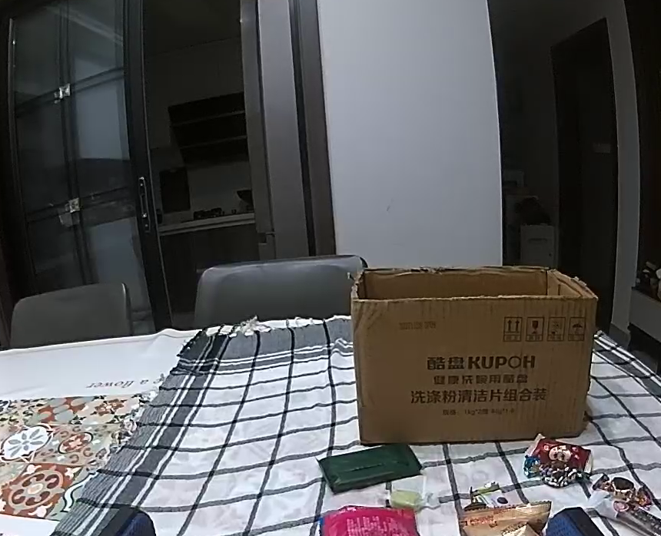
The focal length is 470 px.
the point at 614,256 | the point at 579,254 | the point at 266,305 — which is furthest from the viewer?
the point at 579,254

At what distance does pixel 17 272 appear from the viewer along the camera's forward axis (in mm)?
1845

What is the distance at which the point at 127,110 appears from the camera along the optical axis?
168.8 cm

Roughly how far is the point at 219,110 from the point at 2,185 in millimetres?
2190

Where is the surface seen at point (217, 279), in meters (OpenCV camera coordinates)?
(-0.239, 0.020, 0.993)

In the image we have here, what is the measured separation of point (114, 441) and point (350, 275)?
0.589 m

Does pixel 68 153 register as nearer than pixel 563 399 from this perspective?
No

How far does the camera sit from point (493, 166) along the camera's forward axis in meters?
1.584

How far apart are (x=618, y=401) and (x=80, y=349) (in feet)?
3.197

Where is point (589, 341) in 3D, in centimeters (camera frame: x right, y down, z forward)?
(24.5, 5.9, 39.6)

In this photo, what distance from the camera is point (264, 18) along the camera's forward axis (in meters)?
1.722

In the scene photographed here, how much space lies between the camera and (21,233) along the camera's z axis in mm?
1812

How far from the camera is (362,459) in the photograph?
409 millimetres

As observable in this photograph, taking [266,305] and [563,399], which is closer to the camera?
[563,399]

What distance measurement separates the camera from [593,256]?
2984 mm

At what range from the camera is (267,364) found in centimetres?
70.4

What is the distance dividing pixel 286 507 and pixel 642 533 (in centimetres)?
30.3

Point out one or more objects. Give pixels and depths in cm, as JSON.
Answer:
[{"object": "red packet", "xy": [560, 454], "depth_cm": 37.3}, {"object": "dark green packet", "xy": [370, 468], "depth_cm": 39.7}, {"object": "open cardboard box", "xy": [473, 355], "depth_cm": 41.3}, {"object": "long dark bar", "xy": [649, 524], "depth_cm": 26.1}, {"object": "pink packet", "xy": [370, 531], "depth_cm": 29.6}, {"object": "checked tablecloth", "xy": [241, 470], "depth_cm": 42.6}]
